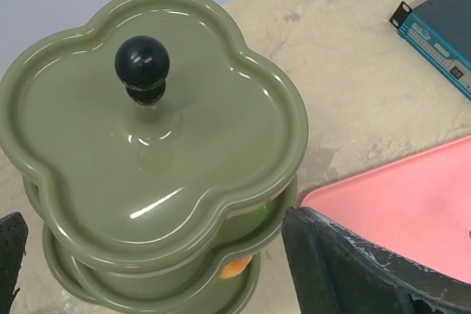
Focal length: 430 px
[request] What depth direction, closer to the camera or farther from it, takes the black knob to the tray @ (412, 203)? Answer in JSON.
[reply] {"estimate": "farther"}
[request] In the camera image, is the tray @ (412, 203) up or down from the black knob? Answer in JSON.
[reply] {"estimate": "down"}
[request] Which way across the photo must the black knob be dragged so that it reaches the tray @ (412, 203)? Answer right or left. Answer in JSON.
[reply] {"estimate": "right"}
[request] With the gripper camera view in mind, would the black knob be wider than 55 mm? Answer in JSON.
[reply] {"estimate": false}
